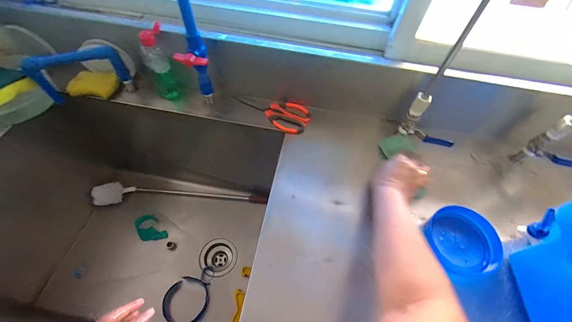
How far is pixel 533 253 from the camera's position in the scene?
40.8 cm

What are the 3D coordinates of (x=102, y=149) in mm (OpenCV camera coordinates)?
(-585, -37, 835)

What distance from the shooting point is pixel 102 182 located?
2.781 feet

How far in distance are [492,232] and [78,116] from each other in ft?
3.214

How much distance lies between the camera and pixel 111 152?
86.9cm

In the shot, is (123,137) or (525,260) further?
(123,137)

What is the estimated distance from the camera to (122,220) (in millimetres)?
916

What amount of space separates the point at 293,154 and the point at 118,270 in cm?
79.4

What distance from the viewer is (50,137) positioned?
2.160ft

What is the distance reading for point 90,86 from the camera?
2.088 ft

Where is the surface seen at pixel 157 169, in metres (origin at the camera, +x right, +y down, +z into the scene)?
(-0.513, 0.034, 1.048)

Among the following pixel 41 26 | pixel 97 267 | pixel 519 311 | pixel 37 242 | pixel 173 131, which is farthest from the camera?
pixel 173 131

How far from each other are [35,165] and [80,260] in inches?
13.62

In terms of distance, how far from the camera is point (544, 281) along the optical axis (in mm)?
381

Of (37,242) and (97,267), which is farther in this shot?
(97,267)

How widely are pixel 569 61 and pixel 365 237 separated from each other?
56.7cm

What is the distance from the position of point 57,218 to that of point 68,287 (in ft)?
0.728

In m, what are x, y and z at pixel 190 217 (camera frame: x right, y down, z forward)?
(-0.395, 0.233, 1.084)

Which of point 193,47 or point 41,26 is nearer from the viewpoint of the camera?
point 193,47

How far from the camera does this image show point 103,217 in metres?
0.867

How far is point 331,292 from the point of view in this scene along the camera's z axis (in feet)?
1.457

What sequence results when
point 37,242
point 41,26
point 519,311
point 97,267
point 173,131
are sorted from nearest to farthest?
point 519,311 < point 41,26 < point 37,242 < point 97,267 < point 173,131

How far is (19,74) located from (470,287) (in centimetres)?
94.6
